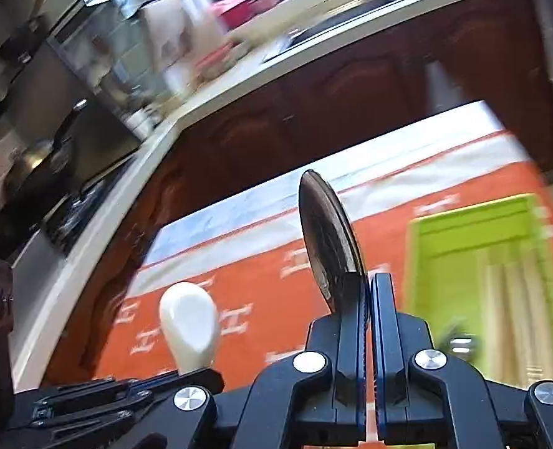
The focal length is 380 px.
### The large metal spoon closer than the surface at (188, 20)? (yes/no)
yes

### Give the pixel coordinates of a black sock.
not in the image

